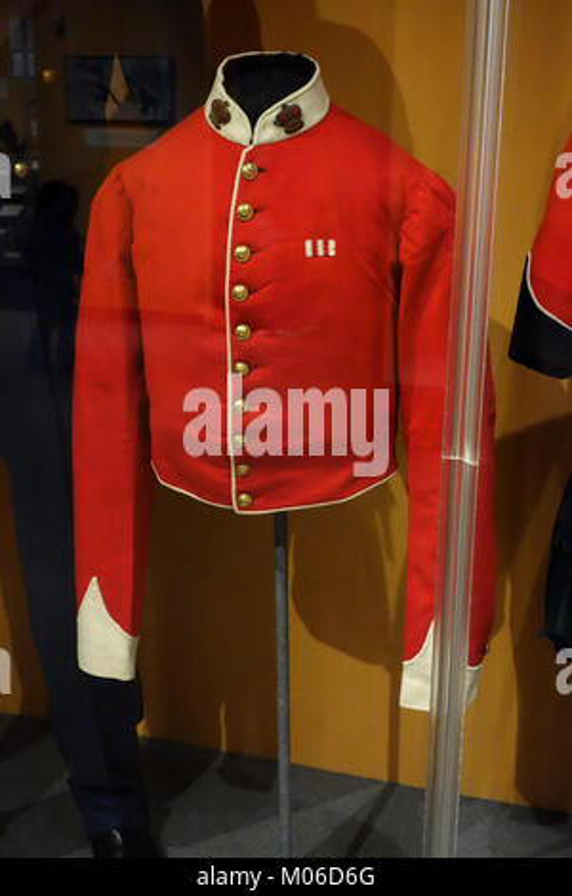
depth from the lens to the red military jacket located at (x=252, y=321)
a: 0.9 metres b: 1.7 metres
b
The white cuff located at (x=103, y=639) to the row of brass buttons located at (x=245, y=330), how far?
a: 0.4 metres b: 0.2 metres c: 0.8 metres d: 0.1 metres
a
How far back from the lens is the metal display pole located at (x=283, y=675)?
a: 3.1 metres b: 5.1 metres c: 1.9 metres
c
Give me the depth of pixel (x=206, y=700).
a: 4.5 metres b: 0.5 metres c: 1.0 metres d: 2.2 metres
d
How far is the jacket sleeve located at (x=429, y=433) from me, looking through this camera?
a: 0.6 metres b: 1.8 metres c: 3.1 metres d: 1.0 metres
b
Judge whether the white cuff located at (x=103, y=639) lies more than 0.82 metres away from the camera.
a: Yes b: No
a
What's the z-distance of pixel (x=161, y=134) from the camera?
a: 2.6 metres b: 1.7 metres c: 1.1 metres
b
